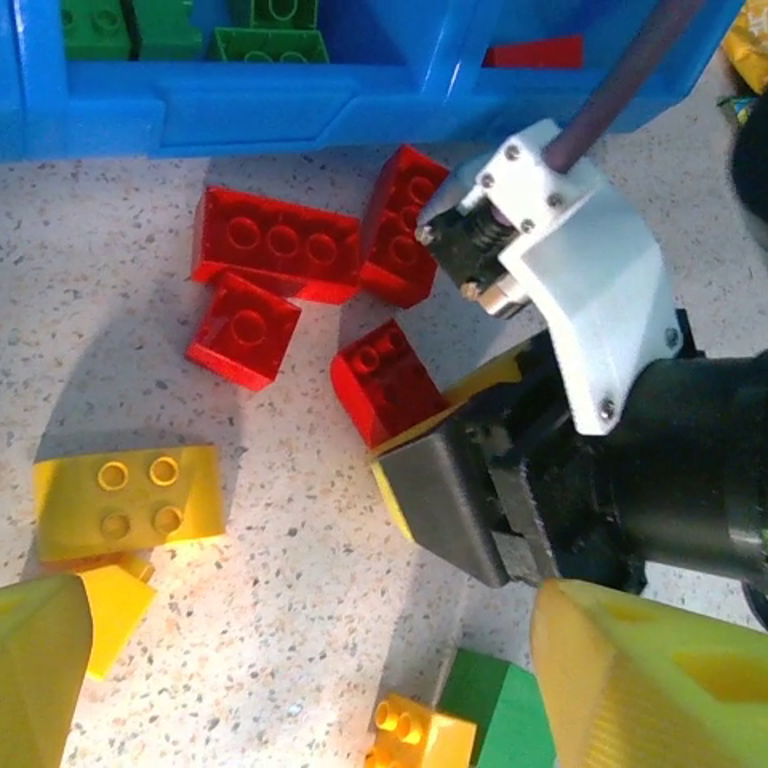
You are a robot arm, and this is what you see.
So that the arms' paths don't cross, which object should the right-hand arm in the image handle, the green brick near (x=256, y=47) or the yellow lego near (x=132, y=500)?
the green brick
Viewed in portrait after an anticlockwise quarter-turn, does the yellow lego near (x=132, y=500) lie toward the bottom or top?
bottom
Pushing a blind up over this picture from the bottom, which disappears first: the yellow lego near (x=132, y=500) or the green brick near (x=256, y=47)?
the yellow lego
